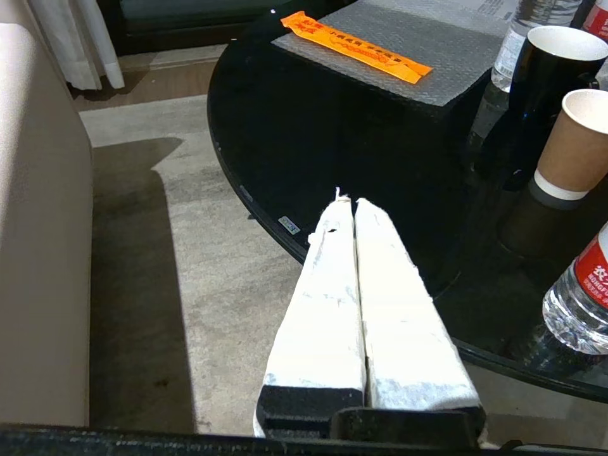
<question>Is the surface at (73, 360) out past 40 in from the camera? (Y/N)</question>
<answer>N</answer>
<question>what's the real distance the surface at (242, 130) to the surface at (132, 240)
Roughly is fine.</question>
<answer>57 cm</answer>
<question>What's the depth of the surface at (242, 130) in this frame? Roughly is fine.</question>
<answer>50 cm</answer>
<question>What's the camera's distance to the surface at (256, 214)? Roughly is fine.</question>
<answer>42 cm</answer>
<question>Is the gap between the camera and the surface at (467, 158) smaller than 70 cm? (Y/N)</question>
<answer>Y</answer>
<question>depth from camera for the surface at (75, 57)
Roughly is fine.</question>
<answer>120 cm</answer>
